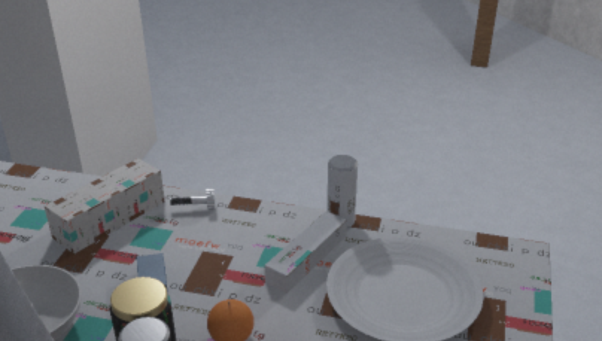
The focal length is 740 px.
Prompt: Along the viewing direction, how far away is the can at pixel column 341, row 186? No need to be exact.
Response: ~1.3 m

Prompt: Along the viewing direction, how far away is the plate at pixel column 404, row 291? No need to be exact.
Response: ~1.2 m

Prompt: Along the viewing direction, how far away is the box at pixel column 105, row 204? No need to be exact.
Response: ~1.3 m

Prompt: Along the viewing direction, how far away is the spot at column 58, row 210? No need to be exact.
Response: ~1.3 m

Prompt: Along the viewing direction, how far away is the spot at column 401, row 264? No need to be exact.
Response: ~1.3 m

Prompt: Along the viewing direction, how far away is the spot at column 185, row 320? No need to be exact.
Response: ~1.2 m

